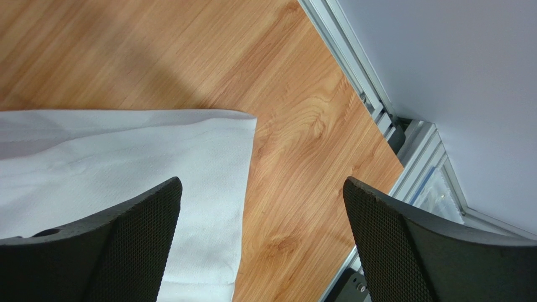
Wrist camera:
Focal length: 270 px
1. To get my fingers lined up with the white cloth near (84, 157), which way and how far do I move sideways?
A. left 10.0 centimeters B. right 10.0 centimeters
A. left 10.0 centimeters
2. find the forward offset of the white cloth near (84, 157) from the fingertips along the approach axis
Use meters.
0.010 meters
